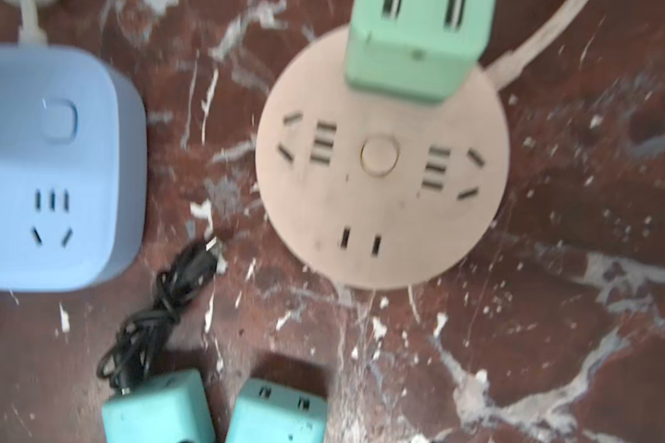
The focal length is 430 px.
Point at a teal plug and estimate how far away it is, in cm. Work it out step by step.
Position in the image: (424, 0)
Edge pixels: (351, 16), (488, 38)
Apparent size = √((488 − 351)² + (38 − 16)²) = 139 px
Real size ≈ 4.0 cm
Depth = focal length × real size / apparent size = 430 × 4.0 / 139 = 12.4 cm
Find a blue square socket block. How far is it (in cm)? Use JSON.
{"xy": [277, 425], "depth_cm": 17.9}
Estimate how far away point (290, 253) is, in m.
0.203
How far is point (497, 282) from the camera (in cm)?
19.5
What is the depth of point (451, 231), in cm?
16.8
